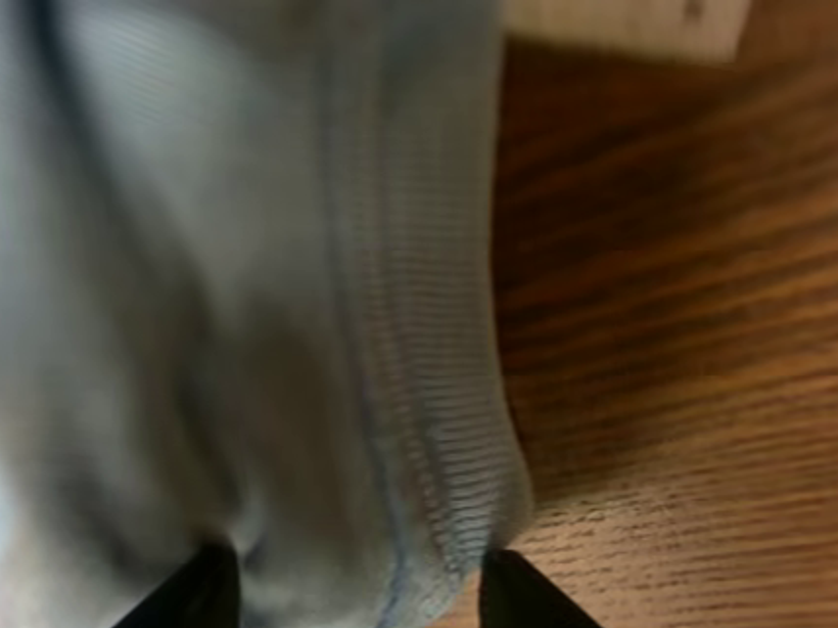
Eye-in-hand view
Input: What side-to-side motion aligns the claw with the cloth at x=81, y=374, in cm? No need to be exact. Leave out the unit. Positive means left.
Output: 4
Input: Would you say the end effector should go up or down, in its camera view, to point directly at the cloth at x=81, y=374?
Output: up
